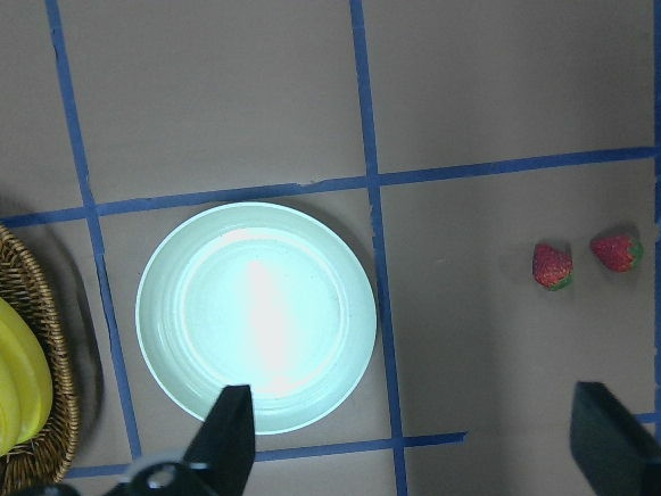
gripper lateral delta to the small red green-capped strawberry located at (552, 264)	right 12.7 cm
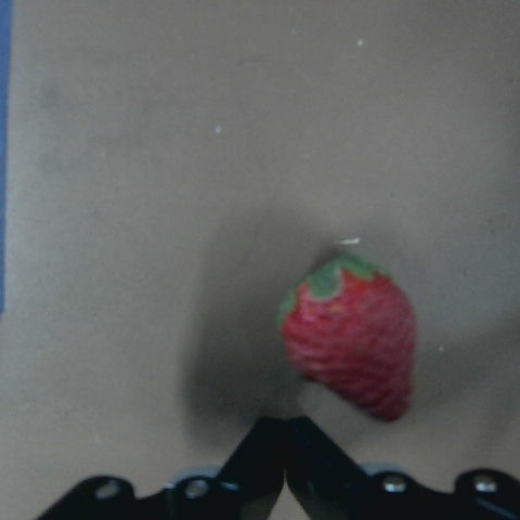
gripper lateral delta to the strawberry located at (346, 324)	right 1.3 cm
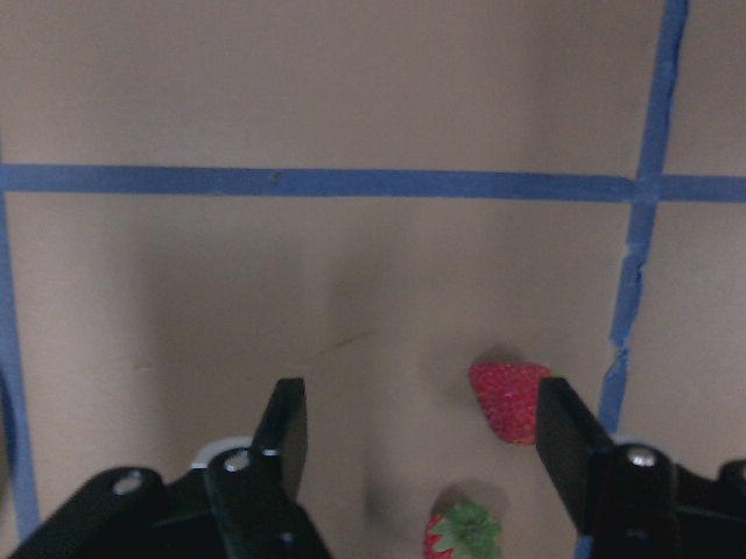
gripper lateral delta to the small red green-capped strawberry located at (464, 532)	right 2.0 cm
